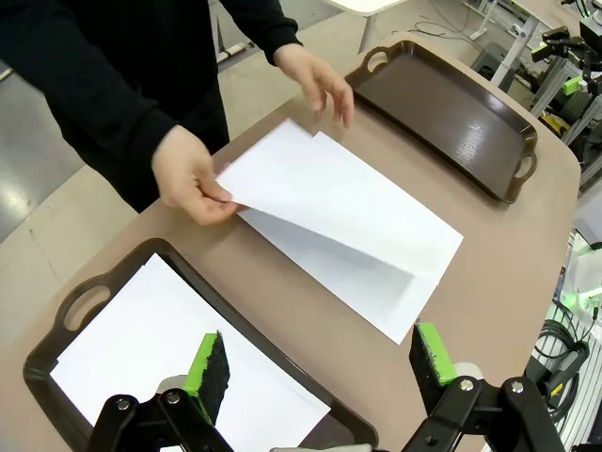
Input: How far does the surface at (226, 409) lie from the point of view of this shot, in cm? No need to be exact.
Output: 36cm.
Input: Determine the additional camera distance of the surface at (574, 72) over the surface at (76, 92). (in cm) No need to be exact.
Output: 96cm.
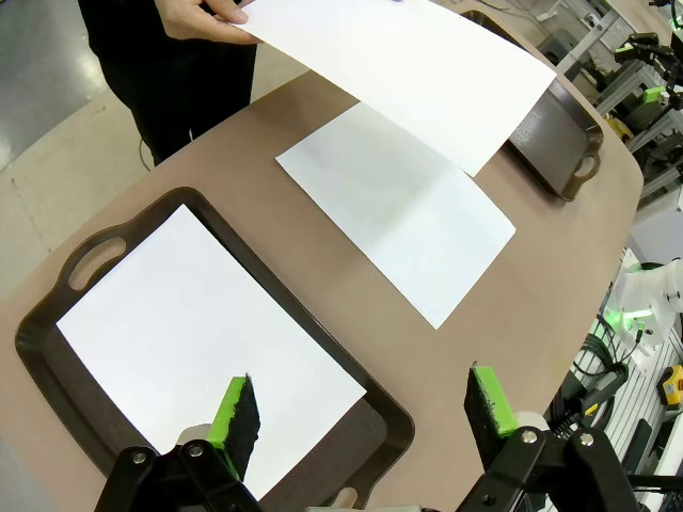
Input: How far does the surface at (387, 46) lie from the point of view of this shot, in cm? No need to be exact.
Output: 29cm.
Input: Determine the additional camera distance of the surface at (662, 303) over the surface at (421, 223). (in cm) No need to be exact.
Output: 14cm.
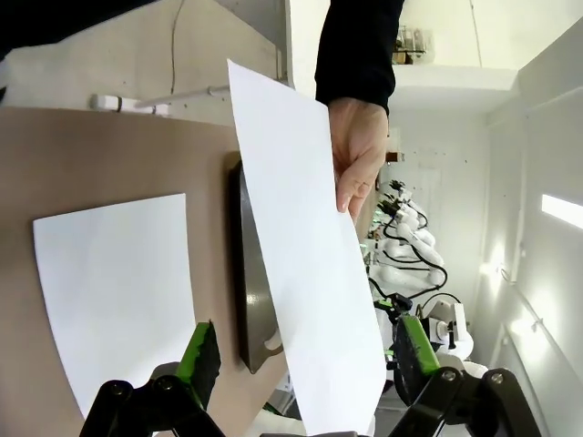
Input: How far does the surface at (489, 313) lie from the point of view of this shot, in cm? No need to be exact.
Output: 373cm.
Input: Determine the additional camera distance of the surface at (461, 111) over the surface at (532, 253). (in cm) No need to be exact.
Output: 115cm.
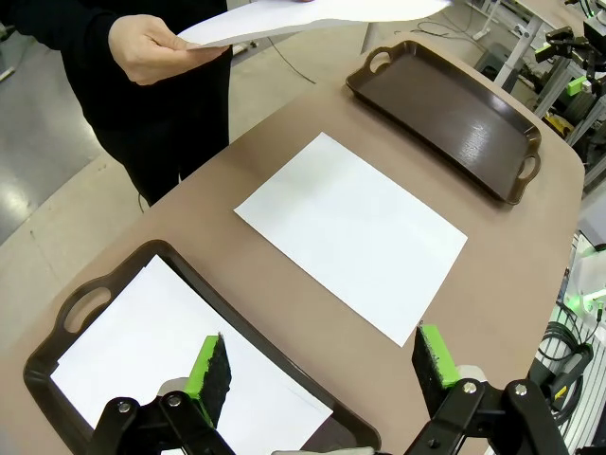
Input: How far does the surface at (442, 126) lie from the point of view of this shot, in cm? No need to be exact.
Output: 61cm.
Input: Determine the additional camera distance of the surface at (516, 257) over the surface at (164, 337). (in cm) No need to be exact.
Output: 12cm.
